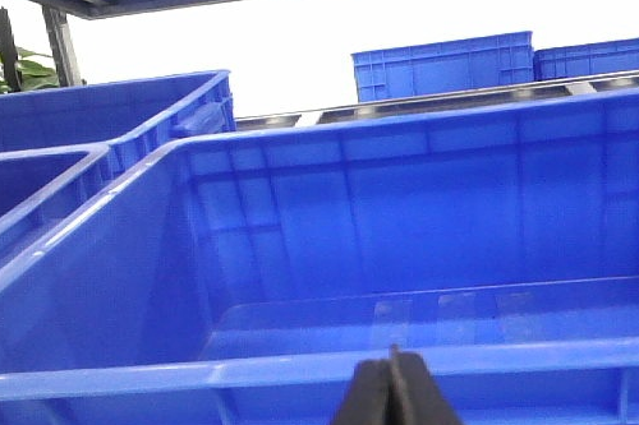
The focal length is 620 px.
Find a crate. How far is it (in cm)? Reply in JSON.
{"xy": [491, 60], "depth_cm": 139.1}
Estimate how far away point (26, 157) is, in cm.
52.5
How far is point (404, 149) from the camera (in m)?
0.488
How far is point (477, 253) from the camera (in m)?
0.520
